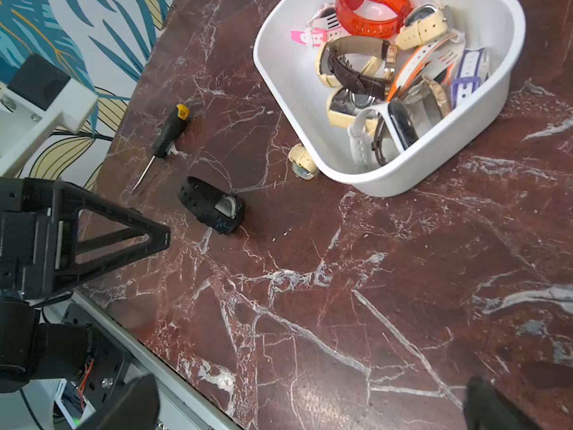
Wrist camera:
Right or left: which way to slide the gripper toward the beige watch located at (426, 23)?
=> Right
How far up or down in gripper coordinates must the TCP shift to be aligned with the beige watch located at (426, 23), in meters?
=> 0.099 meters up
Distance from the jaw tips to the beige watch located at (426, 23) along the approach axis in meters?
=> 0.209 meters
